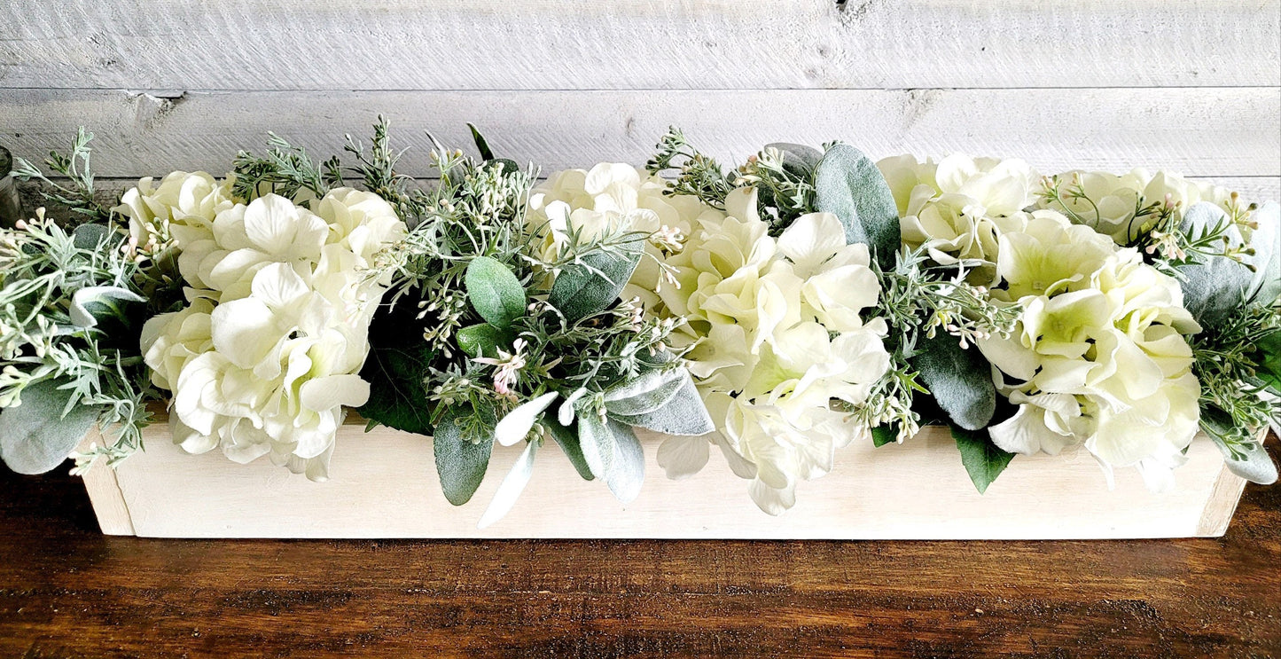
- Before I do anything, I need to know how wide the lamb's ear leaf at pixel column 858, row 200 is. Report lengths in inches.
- roughly 1.6 inches
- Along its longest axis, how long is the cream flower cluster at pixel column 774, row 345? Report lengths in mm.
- Somewhere around 201 millimeters.
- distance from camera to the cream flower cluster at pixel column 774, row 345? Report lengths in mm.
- Somewhere near 569 millimeters.
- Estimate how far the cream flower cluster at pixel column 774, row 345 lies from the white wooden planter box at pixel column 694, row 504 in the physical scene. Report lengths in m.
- I'd say 0.177 meters.
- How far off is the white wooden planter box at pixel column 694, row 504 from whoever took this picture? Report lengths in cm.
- It's roughly 69.4 centimeters from the lens.
